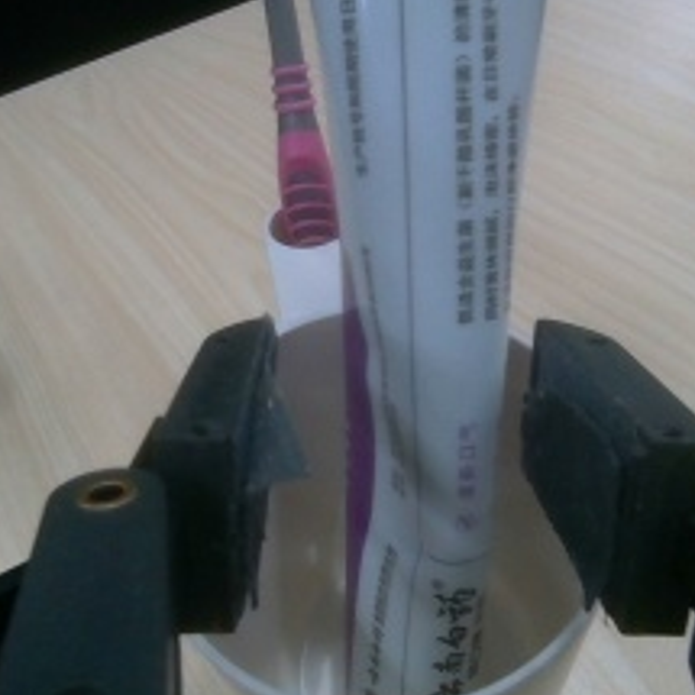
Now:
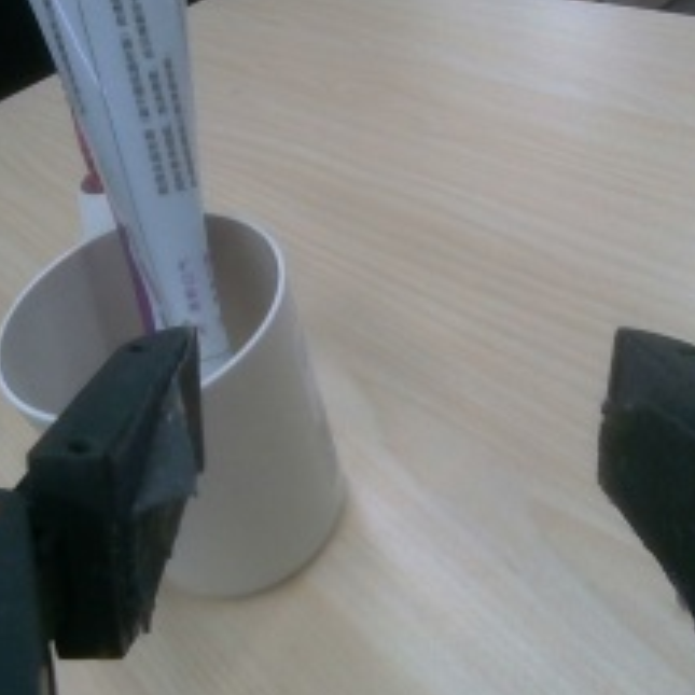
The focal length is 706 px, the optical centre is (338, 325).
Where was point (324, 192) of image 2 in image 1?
hidden
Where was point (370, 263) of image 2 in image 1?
hidden
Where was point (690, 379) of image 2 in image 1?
on the gripper
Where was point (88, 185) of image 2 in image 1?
[281, 230]
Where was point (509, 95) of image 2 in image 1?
out of view
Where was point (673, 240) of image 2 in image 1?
out of view
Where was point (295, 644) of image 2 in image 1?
out of view
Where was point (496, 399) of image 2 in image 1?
out of view
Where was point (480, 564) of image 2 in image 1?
out of view
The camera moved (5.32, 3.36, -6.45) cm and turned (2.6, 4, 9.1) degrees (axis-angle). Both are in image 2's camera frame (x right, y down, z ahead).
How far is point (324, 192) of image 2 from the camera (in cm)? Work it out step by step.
In image 1: hidden, so can't triangulate
Depth by eye ≈ 37.3 cm
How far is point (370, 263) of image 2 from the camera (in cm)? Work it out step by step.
In image 1: hidden, so can't triangulate
Depth by eye ≈ 32.4 cm
